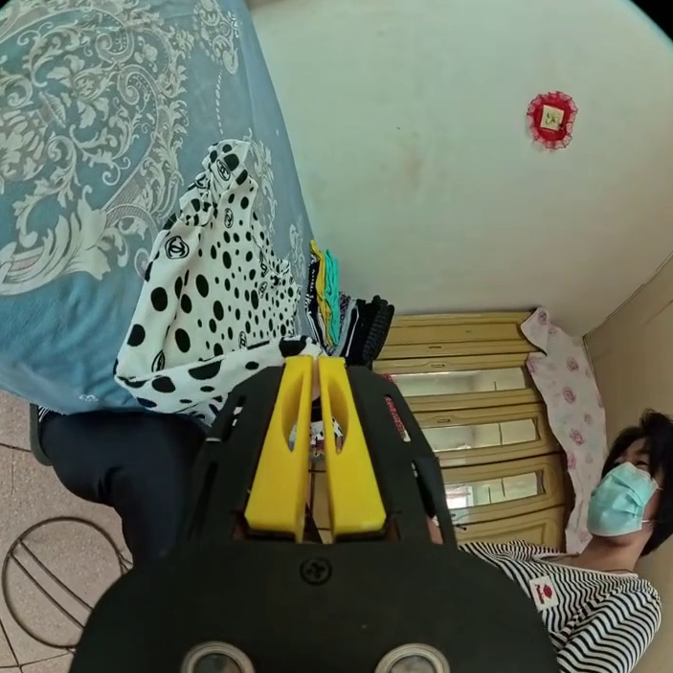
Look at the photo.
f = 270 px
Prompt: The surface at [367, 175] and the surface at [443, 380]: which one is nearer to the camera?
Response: the surface at [367, 175]

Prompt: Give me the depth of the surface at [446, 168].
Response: 1.25 metres

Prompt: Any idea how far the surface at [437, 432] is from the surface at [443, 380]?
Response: 0.45 metres

